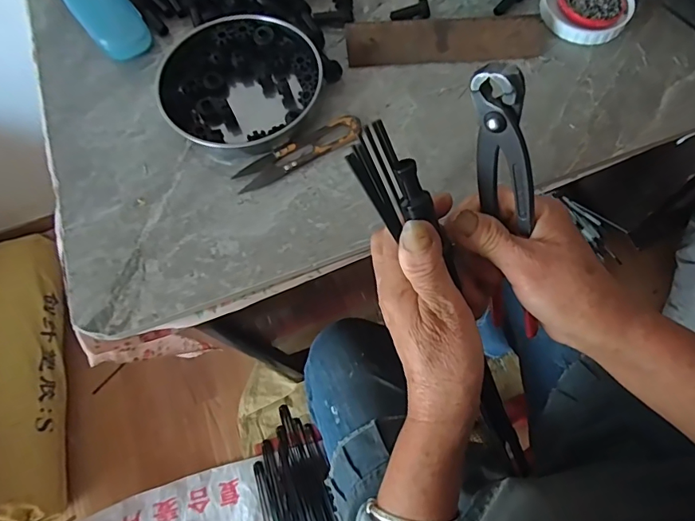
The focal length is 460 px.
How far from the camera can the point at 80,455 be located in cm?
112.0

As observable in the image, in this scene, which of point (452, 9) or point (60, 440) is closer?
point (452, 9)

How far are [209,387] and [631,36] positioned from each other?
1.077m

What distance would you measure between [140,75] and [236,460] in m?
0.873

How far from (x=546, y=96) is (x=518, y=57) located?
52 mm

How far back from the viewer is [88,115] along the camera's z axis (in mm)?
454

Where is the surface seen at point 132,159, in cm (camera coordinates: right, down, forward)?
(-18.6, -8.9, 43.7)

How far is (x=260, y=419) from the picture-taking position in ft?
3.583

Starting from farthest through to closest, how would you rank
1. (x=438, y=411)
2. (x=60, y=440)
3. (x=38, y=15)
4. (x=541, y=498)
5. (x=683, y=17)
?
(x=60, y=440), (x=38, y=15), (x=683, y=17), (x=541, y=498), (x=438, y=411)

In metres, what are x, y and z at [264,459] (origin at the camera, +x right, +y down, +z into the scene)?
(-0.178, 0.441, 1.051)

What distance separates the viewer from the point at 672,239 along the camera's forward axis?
1031 mm

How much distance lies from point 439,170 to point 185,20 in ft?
1.022

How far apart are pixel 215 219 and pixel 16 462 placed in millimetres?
914

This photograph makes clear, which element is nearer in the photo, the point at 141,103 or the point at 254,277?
the point at 254,277

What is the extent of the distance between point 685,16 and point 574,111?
0.159 m

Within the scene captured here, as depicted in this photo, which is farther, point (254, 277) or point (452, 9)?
point (452, 9)

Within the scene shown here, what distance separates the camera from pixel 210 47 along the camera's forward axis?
449mm

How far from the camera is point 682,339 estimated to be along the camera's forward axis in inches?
9.52

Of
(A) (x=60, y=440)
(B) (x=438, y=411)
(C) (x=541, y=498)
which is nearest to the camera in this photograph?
(B) (x=438, y=411)

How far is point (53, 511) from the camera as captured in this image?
3.375 feet

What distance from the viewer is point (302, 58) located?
17.20 inches

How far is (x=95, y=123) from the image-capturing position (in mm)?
448

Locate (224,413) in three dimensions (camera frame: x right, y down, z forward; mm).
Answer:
(-280, 358, 1126)
